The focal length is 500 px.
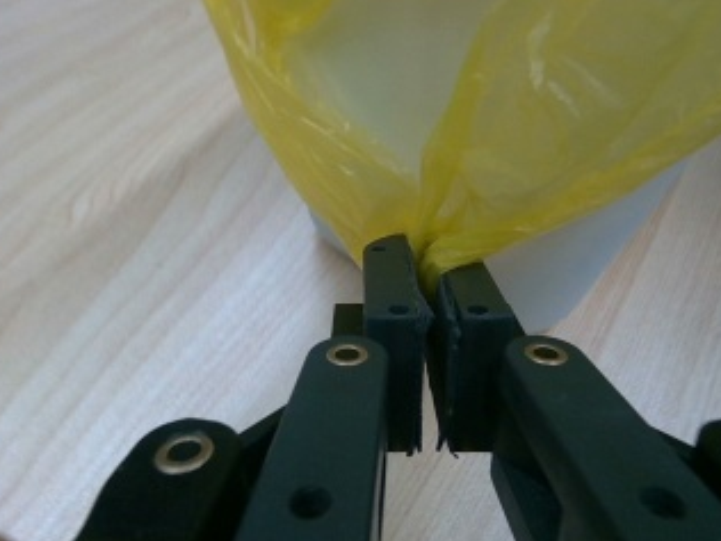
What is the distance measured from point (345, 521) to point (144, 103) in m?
0.243

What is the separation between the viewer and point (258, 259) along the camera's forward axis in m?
0.187

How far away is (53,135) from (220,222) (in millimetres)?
101

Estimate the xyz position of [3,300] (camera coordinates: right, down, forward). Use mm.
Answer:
(-128, 11, 180)

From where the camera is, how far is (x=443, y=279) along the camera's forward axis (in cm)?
9.7

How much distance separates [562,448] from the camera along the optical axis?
5.7cm

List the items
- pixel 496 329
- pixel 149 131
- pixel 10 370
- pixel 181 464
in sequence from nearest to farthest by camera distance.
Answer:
pixel 181 464 → pixel 496 329 → pixel 10 370 → pixel 149 131

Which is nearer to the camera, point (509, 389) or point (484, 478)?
point (509, 389)

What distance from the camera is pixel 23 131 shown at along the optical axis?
0.232 metres

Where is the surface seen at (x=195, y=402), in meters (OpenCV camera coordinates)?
(-0.052, 0.041, 0.156)

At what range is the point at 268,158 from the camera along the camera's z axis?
0.714 feet

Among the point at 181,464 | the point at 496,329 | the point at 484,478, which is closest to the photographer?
the point at 181,464

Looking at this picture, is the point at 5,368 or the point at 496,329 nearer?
the point at 496,329

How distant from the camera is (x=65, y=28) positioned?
0.927 ft

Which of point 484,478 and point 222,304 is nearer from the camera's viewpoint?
point 484,478

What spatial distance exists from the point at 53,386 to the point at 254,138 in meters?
0.127

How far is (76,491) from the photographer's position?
143mm

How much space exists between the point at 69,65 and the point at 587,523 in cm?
30.6

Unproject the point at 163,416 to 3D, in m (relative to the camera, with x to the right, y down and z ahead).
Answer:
(-0.061, 0.045, 0.154)

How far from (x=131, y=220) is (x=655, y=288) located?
20.2 centimetres

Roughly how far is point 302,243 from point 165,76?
0.133 meters

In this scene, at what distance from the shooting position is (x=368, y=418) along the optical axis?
62mm

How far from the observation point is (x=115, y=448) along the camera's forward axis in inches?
5.87
